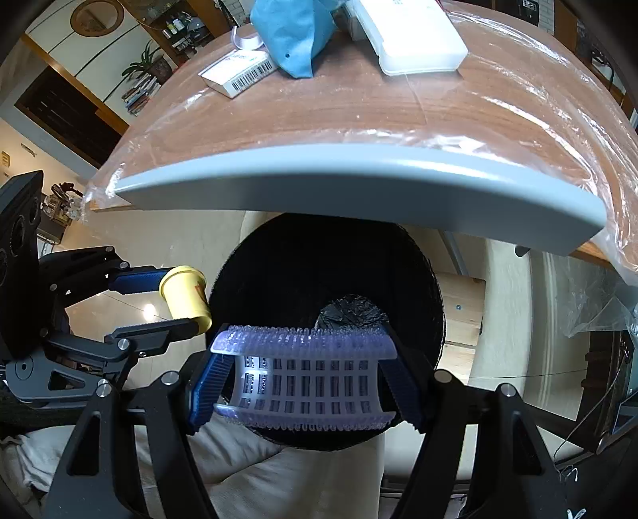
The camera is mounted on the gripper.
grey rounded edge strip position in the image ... (359, 175)
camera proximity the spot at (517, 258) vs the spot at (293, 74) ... the spot at (293, 74)
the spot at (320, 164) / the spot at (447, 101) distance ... 8.7 cm
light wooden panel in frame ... Y
